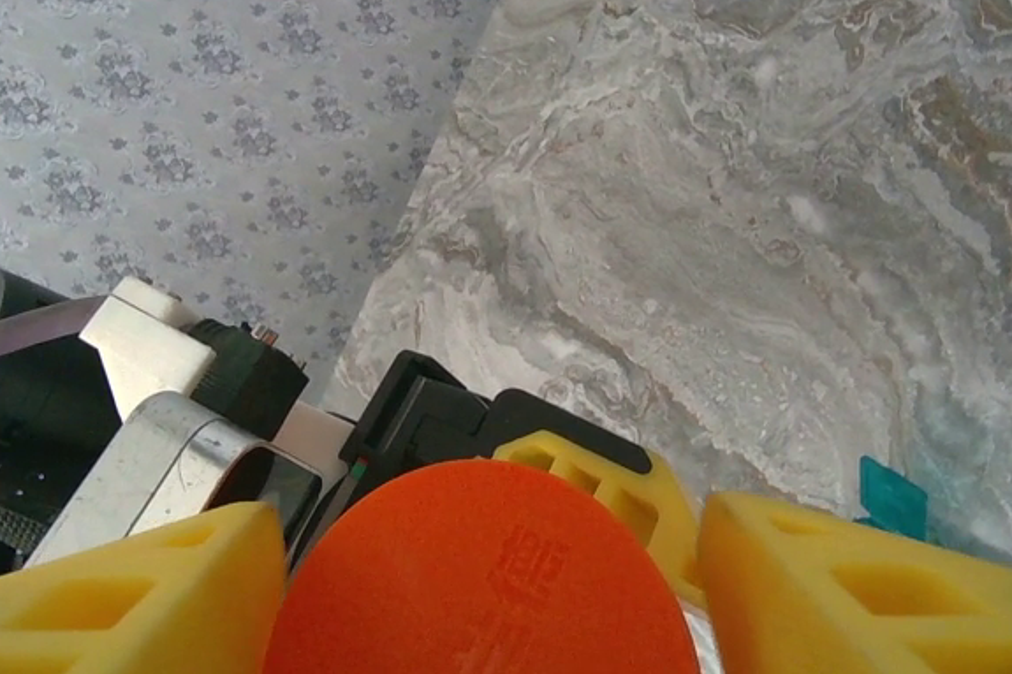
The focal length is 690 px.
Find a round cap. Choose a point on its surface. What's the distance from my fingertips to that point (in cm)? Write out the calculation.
Where the fingertips would meet: pixel (490, 530), depth ~ 9.3 cm
Round cap: pixel (477, 576), depth ~ 7.8 cm
Ahead = object depth - fingertip depth = 7.8 - 9.3 = -1.5 cm
Right of the fingertips ~ -0.2 cm
Down from the fingertips ~ -0.1 cm
Distance = sqrt(ahead**2 + right**2 + down**2) = sqrt((-1.5)**2 + (-0.2)**2 + (-0.1)**2) = 1.5 cm
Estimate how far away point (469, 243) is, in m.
0.639
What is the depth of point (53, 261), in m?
0.635
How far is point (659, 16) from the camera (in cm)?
54.5
